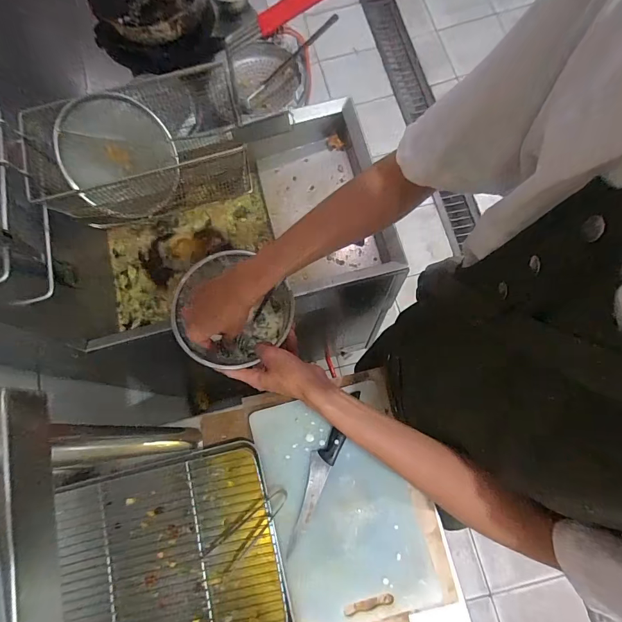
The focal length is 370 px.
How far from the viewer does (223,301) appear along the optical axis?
47.7cm

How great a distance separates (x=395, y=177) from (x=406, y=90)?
1773 millimetres

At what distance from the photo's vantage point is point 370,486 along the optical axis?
0.600 meters

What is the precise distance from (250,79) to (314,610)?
47.51 inches

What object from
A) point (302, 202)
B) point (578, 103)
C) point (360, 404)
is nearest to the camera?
point (578, 103)

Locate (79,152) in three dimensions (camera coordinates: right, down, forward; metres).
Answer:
(-0.392, -0.266, 0.657)

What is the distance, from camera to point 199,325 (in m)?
0.485

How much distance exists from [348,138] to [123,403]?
0.882m

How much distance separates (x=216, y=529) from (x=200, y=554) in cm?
4.3

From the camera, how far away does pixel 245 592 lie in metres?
0.555

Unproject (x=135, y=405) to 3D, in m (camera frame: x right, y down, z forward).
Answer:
(-0.496, 0.269, 1.037)

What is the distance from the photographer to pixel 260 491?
0.605m

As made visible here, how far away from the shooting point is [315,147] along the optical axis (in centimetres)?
87.5

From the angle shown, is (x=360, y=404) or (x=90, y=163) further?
(x=90, y=163)

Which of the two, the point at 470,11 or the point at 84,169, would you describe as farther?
the point at 470,11

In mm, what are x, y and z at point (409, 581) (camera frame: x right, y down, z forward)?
(153, 421, 550)

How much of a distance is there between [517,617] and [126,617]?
4.568 ft

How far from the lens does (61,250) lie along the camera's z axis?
0.822m

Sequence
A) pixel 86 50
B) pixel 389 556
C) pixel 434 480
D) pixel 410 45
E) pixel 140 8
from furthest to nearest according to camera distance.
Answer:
pixel 410 45 → pixel 86 50 → pixel 140 8 → pixel 389 556 → pixel 434 480

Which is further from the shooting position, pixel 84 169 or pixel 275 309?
pixel 84 169

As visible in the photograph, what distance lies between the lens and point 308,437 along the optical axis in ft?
2.048

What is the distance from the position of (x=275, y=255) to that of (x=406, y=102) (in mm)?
1769

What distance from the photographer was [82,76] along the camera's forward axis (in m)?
1.481
